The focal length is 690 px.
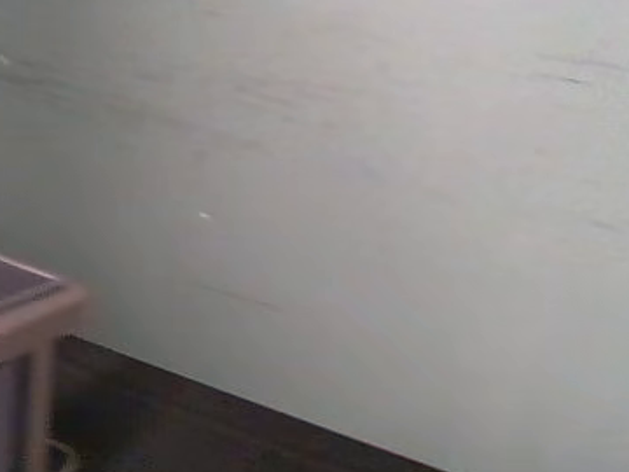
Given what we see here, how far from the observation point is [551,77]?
0.698m

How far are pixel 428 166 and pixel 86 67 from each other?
441 millimetres

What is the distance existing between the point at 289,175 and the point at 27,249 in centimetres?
41.5

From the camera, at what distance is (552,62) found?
694 mm

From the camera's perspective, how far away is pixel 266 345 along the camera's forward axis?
2.825 ft

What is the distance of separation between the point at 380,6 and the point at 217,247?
0.337 metres

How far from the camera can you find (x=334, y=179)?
78.6cm

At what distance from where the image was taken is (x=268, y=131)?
0.796m

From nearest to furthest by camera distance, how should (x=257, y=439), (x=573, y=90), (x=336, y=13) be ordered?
(x=257, y=439)
(x=573, y=90)
(x=336, y=13)

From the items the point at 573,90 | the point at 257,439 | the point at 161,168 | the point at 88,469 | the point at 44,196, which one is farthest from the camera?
the point at 44,196

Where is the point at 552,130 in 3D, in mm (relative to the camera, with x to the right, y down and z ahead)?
(230, -103, 708)

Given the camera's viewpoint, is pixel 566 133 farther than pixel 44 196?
No

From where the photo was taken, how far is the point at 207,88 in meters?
0.806

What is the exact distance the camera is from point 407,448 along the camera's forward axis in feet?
2.740

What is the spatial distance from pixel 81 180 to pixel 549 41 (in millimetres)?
578

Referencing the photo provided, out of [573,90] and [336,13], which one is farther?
[336,13]

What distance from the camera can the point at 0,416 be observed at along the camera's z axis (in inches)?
9.75

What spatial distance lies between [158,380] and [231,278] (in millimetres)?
336

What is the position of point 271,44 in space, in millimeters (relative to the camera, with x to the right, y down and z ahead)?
(-49, -214, 771)

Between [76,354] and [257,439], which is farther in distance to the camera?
[76,354]

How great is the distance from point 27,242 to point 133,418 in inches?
21.91

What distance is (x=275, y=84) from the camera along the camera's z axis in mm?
781

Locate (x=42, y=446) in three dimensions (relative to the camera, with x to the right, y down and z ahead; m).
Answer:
(-0.109, 0.085, 0.264)
